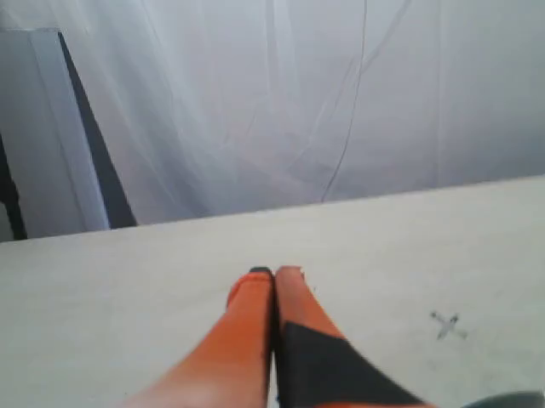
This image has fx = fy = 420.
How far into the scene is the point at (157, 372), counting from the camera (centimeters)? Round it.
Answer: 40 cm.
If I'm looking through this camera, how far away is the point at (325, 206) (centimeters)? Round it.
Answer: Roughly 72 cm.
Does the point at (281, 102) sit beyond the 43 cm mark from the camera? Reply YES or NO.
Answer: YES.
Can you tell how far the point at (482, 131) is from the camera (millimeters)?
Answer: Depth: 814 mm.
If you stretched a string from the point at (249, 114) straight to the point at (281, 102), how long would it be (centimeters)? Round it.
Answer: approx 7 cm
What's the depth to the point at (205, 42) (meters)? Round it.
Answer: It's roughly 0.75 m from the lens.
